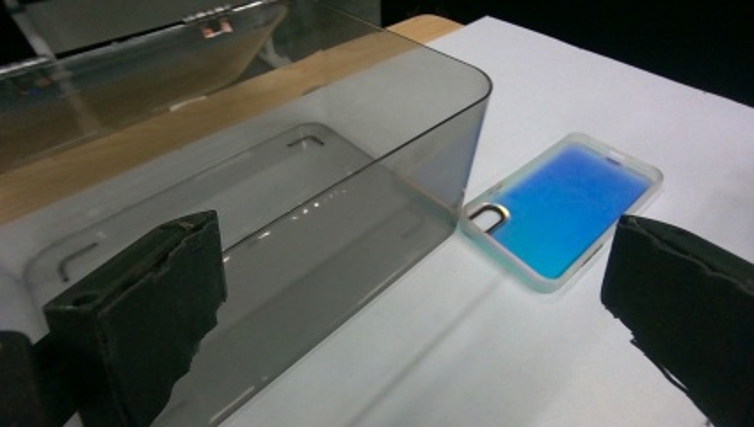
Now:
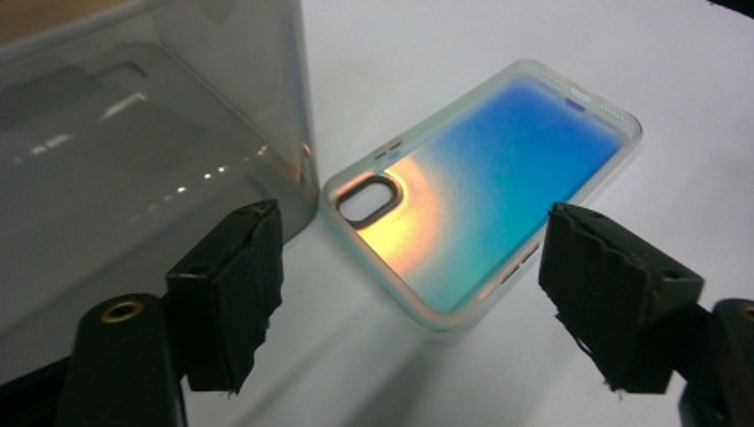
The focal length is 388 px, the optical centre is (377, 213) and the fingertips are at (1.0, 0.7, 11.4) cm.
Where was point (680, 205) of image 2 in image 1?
[695, 224]
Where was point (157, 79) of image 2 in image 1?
[331, 146]
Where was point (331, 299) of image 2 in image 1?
[476, 275]
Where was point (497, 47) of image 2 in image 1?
[553, 124]
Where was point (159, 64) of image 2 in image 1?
[329, 137]
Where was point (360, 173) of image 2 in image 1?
[480, 203]
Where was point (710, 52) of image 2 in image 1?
[707, 125]
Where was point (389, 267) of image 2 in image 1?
[509, 256]
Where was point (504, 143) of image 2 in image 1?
[569, 186]
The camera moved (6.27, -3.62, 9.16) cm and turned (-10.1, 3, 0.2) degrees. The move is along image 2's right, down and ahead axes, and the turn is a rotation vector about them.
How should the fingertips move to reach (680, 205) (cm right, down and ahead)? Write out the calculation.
Match in image 1: (695, 224)
Lens distortion: small
Without the rotation = (695, 224) rotated by (10.1, -3, -0.2) degrees = (665, 155)
Parallax in y = 155 − 205 = -50 px
Pixels from centre = 155 − 213 = -58 px
Depth = (focal length × move down − pixels from centre × move ahead) ÷ parallax = (388 × (-3.62) − (-58) × 9.16) ÷ (-50) = (-1404.56 − (-531.28)) ÷ (-50) = -873.28 ÷ (-50) = 17.5 cm
Right of the camera ≈ 13.9 cm
Down from the camera ≈ -0.4 cm
Offset = (right, down, depth) − fingertips = (13.9, -0.4, 17.5) − (1.0, 0.7, 11.4) = (12.9, -1.1, 6.1) cm
Between the fingers? no
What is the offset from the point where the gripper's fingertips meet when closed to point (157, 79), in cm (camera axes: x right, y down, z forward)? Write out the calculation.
Match in image 1: (331, 146)
Lens distortion: small
Without the rotation = (331, 146) rotated by (10.1, -3, -0.2) degrees = (307, 72)
Parallax in x = 307 − 157 = 150 px
Pixels from centre = 307 − 377 = -70 px
Depth = (focal length × move right − pixels from centre × move ahead) ÷ parallax = (388 × 6.27 − (-70) × 9.16) ÷ 150 = (2432.76 − (-641.2)) ÷ 150 = 3073.96 ÷ 150 = 20.5 cm
Right of the camera ≈ -11.8 cm
Down from the camera ≈ -7.2 cm
Offset = (right, down, depth) − fingertips = (-11.8, -7.2, 20.5) − (1.0, 0.7, 11.4) = (-12.8, -7.9, 9.1) cm
Between the fingers? no
